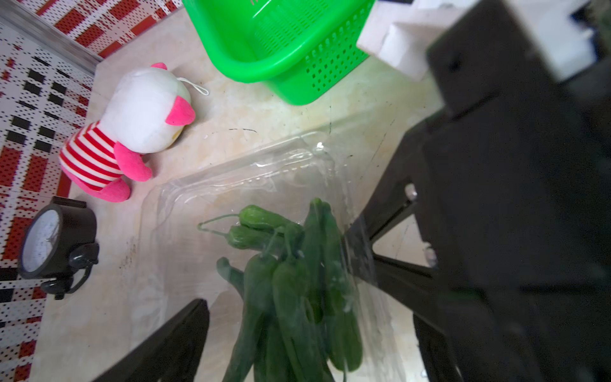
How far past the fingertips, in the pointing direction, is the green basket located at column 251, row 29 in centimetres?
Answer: 34.0 centimeters
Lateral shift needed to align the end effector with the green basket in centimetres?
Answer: 8.9 centimeters left
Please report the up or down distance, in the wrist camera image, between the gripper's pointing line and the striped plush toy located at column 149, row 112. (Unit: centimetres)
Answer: 4.7 centimeters up
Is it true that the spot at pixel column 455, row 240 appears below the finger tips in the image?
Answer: no
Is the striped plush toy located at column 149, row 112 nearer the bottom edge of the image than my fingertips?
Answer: no
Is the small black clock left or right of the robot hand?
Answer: left
